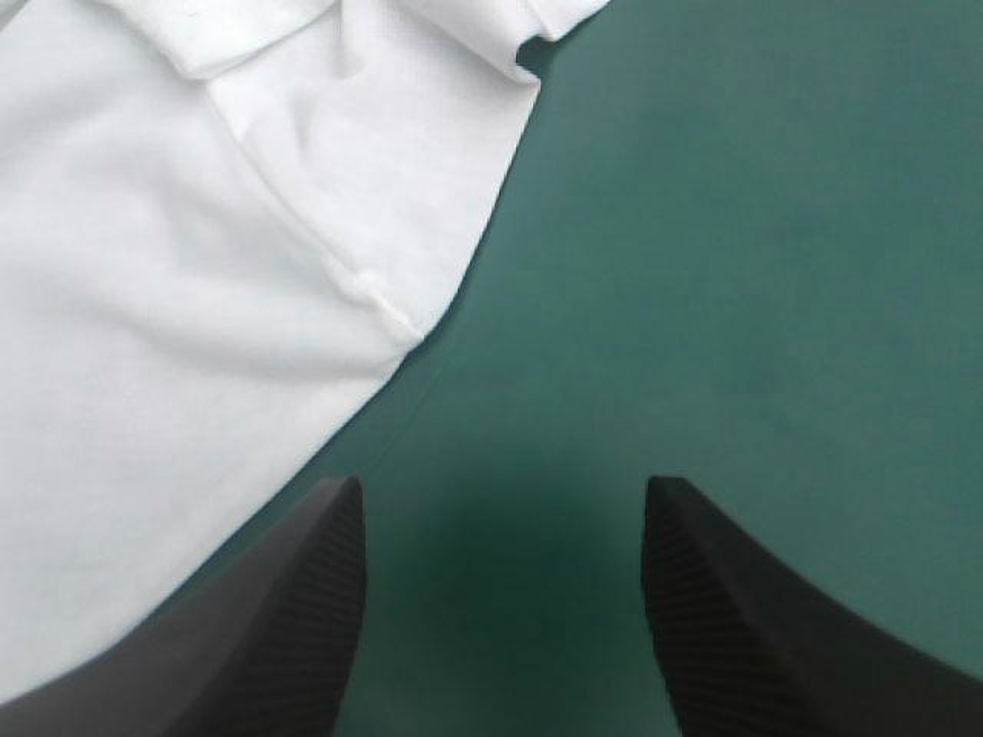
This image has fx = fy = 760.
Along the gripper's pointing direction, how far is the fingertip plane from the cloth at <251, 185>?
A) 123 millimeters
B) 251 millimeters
A) 123 millimeters
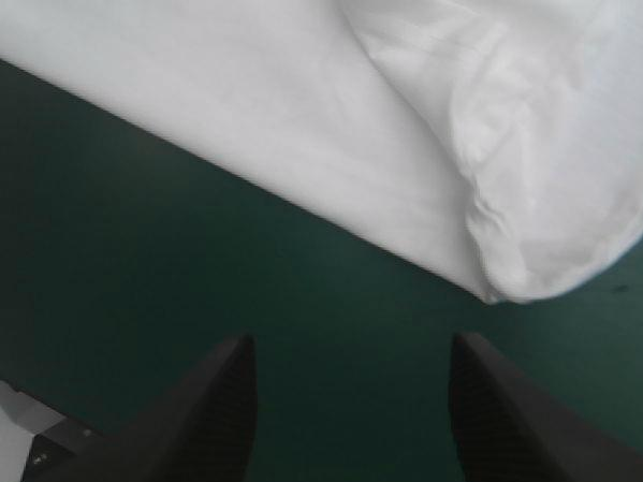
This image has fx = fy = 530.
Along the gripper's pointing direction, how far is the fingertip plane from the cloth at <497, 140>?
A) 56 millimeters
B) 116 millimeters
B) 116 millimeters
